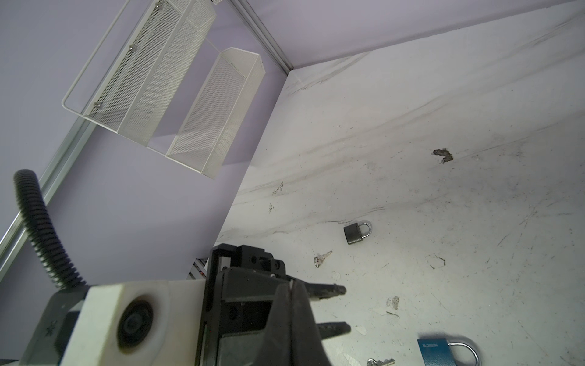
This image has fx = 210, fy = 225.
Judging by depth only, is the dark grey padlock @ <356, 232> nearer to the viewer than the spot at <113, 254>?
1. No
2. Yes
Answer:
2
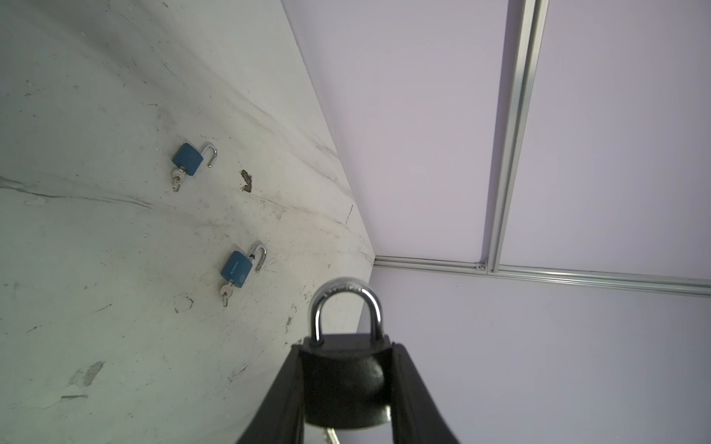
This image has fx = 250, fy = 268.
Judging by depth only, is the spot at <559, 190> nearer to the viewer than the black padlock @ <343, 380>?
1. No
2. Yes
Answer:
1
